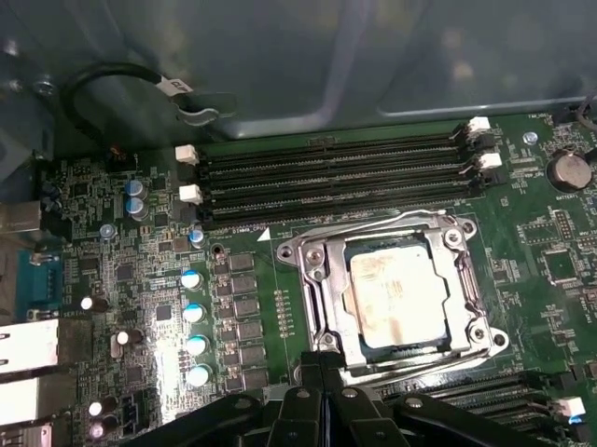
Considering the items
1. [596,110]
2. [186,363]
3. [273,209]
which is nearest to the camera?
[186,363]

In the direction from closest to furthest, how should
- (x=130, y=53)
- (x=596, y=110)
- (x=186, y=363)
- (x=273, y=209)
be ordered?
(x=130, y=53) < (x=186, y=363) < (x=273, y=209) < (x=596, y=110)

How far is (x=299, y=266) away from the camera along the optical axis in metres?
0.173

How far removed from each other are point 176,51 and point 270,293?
0.353 ft

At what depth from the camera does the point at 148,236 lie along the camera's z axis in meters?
0.175

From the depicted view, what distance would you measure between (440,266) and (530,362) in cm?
6.2

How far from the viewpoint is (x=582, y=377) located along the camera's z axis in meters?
0.173

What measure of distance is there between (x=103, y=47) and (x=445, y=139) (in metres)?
0.164

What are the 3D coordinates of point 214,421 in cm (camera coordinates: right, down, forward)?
(-2.2, 5.1, 9.7)

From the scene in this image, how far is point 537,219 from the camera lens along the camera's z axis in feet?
0.637

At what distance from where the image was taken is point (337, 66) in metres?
0.155

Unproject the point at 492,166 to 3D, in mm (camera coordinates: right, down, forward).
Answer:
(96, -30, 180)

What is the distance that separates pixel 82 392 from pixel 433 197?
0.185 m

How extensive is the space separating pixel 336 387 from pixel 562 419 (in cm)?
10.9

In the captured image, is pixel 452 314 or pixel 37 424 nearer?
pixel 37 424

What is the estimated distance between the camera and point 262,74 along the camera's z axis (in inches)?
6.09

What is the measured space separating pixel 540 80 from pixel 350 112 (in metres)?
0.098

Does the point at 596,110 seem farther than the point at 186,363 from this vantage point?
Yes

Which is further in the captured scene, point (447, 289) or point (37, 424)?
point (447, 289)

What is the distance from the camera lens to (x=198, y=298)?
169 mm

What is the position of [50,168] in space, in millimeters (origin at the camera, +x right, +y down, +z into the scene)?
(-121, -29, 180)

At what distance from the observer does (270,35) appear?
13.5 centimetres

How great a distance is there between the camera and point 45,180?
0.178 meters
